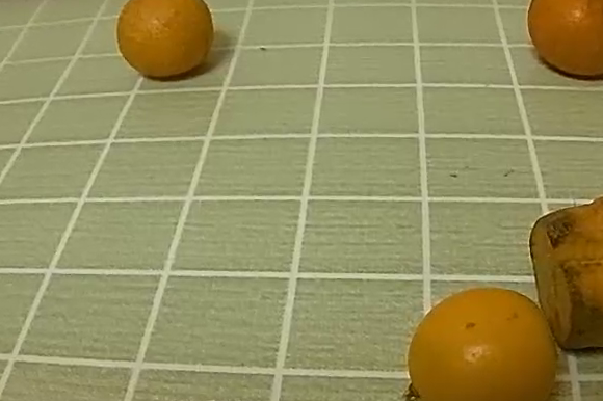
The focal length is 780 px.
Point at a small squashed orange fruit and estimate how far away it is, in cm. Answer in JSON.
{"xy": [162, 25], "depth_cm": 29.4}
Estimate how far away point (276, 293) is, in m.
0.219
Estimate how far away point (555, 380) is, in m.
0.165
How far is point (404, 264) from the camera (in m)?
0.220
